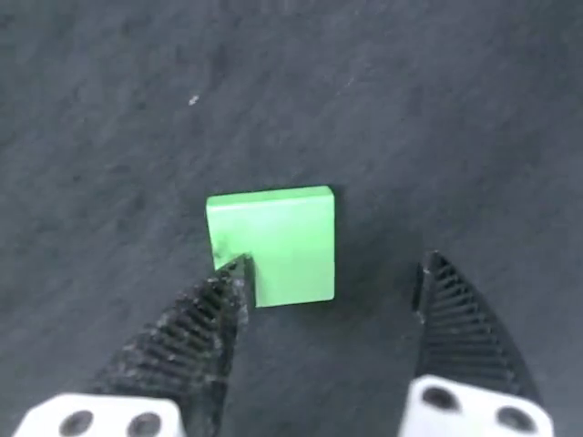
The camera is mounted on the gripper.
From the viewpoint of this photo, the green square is five inches away.
